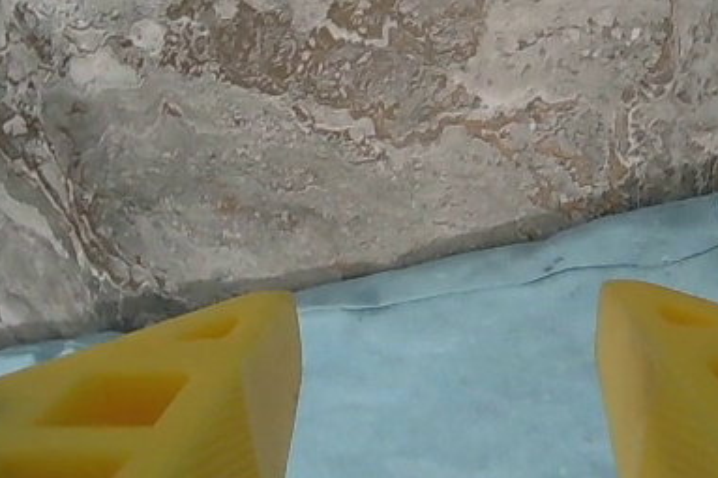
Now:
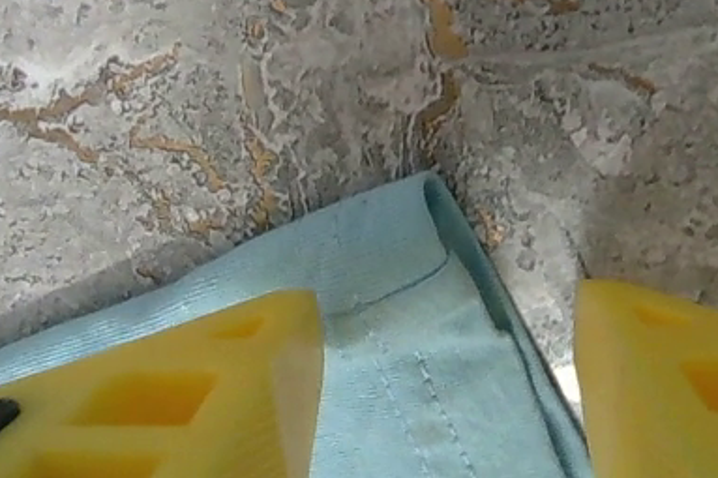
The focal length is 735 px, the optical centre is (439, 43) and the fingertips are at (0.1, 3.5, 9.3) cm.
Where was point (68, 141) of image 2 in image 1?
[497, 142]
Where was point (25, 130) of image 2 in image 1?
[472, 132]
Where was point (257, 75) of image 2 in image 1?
[625, 119]
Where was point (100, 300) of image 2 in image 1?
[489, 244]
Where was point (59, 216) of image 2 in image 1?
[478, 187]
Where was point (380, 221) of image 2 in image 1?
[688, 218]
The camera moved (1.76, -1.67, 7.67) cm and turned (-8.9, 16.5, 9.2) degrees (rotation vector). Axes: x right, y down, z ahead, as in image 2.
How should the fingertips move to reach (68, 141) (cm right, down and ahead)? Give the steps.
In image 1: (497, 142)
Lens distortion: small
Corrected for the turn = (497, 142) rotated by (8.9, -16.5, -9.2) degrees = (290, 34)
Disparity in x = 290 - 68 = 222 px
Pixels from centre = 290 - 439 = -149 px
Depth = (focal length * move right - pixels from centre * move ahead) / disparity = (735 * 1.76 - (-149) * 7.67) / 222 = (1293.6 - (-1142.83)) / 222 = 2436.43 / 222 = 11.0 cm
Right of the camera = (x - centre x) * depth / focal length = (68 - 439) * 11.0 / 735 = -5.6 cm
Down from the camera = (y - centre y) * depth / focal length = (141 - 43) * 11.0 / 735 = 1.5 cm
From the fingertips = (right, down, depth) - fingertips = (-5.6, 1.5, 11.0) - (0.1, 3.5, 9.3) = (-5.7, -2.0, 1.7) cm
Between the fingers? no
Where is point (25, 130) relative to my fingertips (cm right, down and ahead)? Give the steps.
In image 1: (472, 132)
Lens distortion: small
Corrected for the turn = (472, 132) rotated by (8.9, -16.5, -9.2) degrees = (263, 29)
Disparity in x = 263 - 25 = 238 px
Pixels from centre = 263 - 439 = -176 px
Depth = (focal length * move right - pixels from centre * move ahead) / disparity = (735 * 1.76 - (-176) * 7.67) / 238 = (1293.6 - (-1349.92)) / 238 = 2643.52 / 238 = 11.1 cm
Right of the camera = (x - centre x) * depth / focal length = (25 - 439) * 11.1 / 735 = -6.3 cm
Down from the camera = (y - centre y) * depth / focal length = (130 - 43) * 11.1 / 735 = 1.3 cm
From the fingertips = (right, down, depth) - fingertips = (-6.3, 1.3, 11.1) - (0.1, 3.5, 9.3) = (-6.4, -2.2, 1.8) cm
Between the fingers? no
